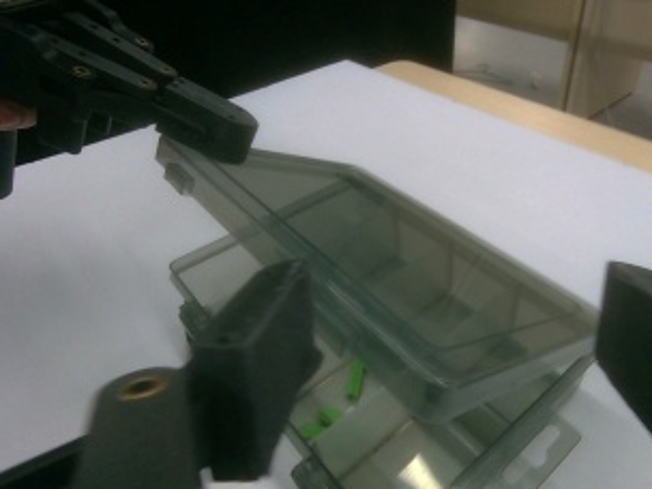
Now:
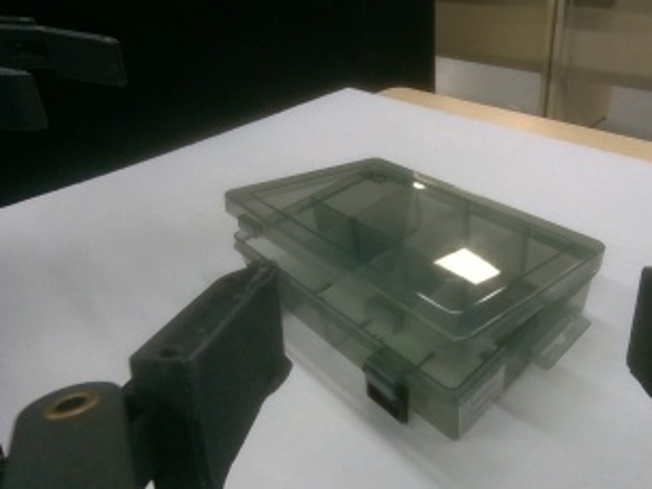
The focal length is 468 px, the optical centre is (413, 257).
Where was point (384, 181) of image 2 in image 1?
[362, 198]
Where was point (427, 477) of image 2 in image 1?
out of view
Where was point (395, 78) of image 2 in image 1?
[409, 40]
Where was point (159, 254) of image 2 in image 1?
[102, 264]
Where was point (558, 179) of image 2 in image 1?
[568, 199]
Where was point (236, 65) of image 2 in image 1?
[234, 20]
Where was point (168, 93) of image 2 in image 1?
[157, 49]
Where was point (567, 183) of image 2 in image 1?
[577, 205]
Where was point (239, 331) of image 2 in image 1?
on the gripper
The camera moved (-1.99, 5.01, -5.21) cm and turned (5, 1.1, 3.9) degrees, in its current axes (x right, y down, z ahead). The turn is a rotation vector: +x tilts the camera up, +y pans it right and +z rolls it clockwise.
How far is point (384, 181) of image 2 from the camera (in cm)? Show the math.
Same point in image 1: (362, 198)
Lens distortion: small
With the camera's turn undone = (362, 198) rotated by (-5, -1.1, -3.9) degrees = (351, 243)
Parallax in y = 243 - 181 = 62 px
Pixels from centre = 243 - 257 = -14 px
Depth = (focal length * move down - pixels from centre * move ahead) / parallax = (468 * 5.01 - (-14) * (-5.21)) / 62 = (2344.68 - 72.94) / 62 = 2271.74 / 62 = 36.6 cm
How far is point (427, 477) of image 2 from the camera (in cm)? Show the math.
Same point in image 1: out of view, so can't triangulate
Depth: about 21.1 cm
